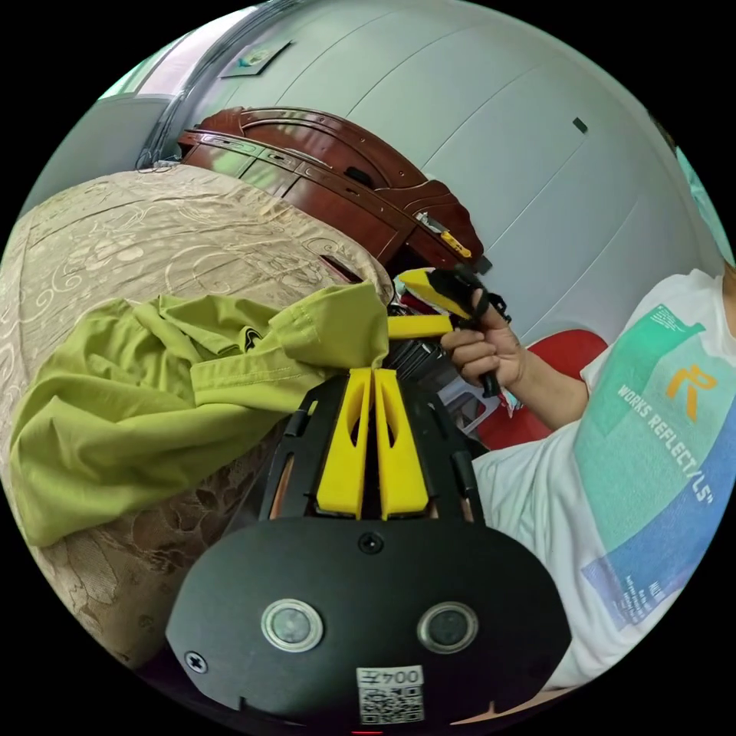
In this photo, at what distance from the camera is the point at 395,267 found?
1237 mm

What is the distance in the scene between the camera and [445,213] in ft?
3.82

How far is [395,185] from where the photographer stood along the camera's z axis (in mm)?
1113

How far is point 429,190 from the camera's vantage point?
3.666 ft

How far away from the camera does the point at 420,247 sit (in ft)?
3.83

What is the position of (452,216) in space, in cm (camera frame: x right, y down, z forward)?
(54.2, -106.3, 116.7)

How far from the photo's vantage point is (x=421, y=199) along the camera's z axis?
3.708 ft

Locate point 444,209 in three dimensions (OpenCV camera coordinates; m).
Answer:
(0.483, -1.104, 1.152)

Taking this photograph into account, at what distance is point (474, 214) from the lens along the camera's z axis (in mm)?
1210

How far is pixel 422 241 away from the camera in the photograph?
1153 millimetres

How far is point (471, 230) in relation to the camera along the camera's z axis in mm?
1197
